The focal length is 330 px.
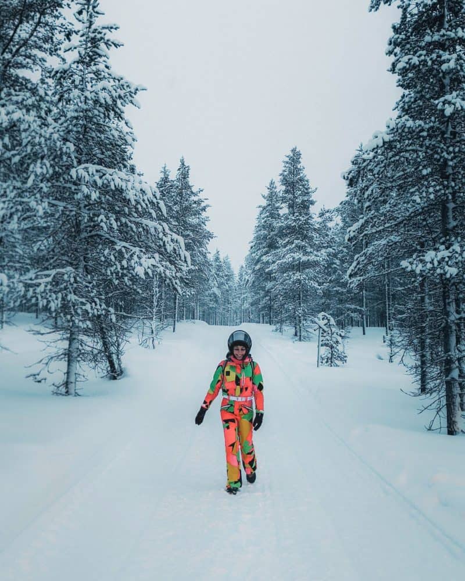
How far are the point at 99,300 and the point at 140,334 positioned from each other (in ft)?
53.8

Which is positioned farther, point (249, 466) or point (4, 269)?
point (4, 269)

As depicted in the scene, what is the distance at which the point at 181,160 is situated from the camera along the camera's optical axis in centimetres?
2803

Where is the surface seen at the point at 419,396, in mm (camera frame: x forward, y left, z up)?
(10914, -6237, -3529)

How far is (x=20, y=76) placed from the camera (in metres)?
8.32

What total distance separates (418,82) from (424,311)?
18.2 ft

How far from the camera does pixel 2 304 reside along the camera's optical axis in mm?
6656

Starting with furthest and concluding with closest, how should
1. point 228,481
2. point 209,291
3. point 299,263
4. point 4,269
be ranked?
point 209,291, point 299,263, point 4,269, point 228,481

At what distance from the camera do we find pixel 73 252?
347 inches

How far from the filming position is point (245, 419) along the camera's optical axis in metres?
4.89

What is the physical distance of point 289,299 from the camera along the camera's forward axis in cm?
2781

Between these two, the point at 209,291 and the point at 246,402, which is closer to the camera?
the point at 246,402

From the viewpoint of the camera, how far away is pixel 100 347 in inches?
474

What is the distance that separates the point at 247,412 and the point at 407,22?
31.1 feet

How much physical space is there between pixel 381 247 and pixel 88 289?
7.63 metres

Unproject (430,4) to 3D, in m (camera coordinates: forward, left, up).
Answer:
(7.46, -4.50, 6.49)

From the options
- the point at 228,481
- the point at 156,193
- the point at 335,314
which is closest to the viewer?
the point at 228,481

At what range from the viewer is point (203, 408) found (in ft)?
16.4

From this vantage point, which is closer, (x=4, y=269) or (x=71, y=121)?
(x=4, y=269)

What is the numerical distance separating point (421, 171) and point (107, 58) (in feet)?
29.1

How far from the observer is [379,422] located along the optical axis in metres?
7.54

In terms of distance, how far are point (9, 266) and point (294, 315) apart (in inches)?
891

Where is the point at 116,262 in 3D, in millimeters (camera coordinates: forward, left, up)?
(8812, 3115, 757)
